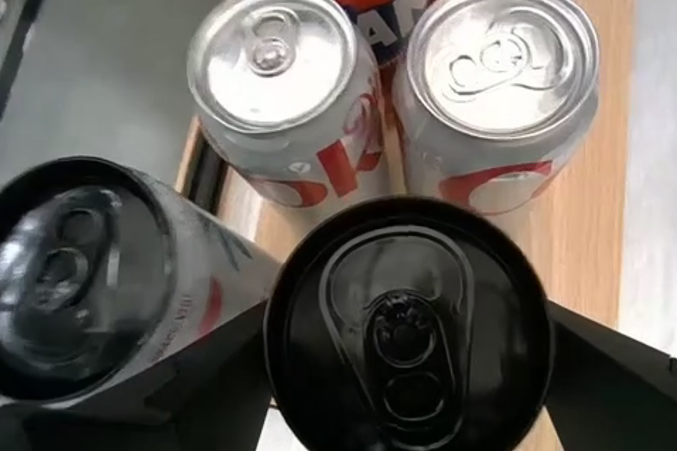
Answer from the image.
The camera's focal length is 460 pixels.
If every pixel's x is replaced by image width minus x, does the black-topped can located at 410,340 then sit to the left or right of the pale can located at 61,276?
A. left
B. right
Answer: A
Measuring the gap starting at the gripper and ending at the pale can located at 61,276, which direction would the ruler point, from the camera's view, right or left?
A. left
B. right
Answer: A
